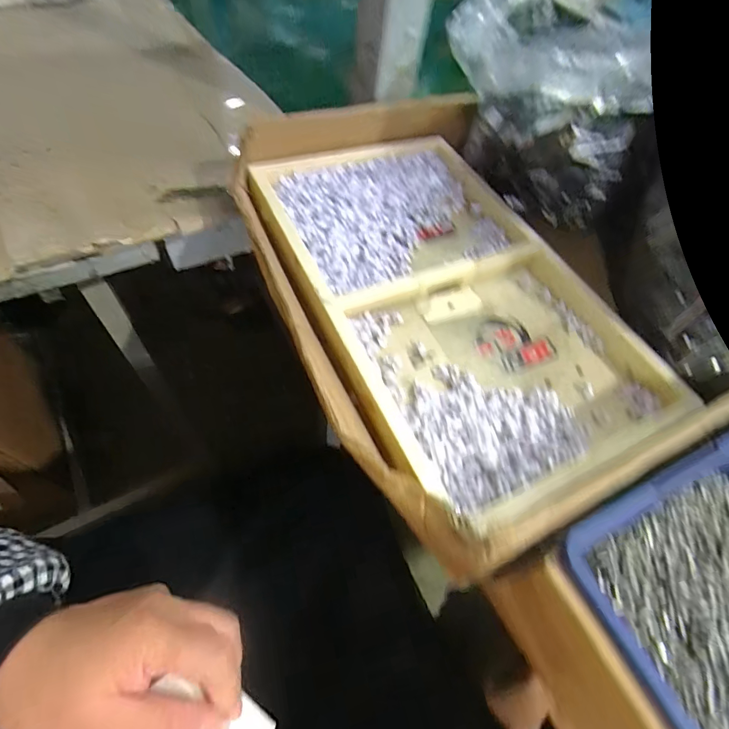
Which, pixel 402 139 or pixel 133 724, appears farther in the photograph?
pixel 402 139

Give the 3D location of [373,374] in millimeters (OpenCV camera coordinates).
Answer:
(6, 7, 255)

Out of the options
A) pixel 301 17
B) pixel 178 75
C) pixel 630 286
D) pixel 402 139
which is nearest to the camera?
pixel 630 286

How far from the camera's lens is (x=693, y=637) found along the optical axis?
0.175 m

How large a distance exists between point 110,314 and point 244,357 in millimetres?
725

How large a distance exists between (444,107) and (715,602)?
1.332ft

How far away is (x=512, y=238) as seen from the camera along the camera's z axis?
0.323m

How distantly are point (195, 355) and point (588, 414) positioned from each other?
1.092 m

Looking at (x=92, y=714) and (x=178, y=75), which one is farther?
(x=178, y=75)

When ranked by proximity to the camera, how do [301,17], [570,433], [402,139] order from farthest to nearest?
[301,17]
[402,139]
[570,433]

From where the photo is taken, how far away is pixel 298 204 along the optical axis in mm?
326

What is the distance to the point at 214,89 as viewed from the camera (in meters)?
0.499

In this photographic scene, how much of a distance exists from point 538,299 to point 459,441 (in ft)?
0.491

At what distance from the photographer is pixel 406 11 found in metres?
0.309

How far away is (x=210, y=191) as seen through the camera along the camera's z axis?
0.358m

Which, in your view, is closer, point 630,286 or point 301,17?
point 630,286

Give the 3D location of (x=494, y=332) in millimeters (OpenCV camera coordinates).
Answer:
(95, -24, 292)

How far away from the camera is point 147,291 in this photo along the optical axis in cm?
107.8

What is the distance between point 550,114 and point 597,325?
0.160 metres

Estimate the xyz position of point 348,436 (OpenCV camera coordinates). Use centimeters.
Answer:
(-0.8, 3.8, 20.9)

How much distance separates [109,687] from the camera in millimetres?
185

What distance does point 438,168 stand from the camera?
379 mm

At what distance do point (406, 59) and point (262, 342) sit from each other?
0.912 meters
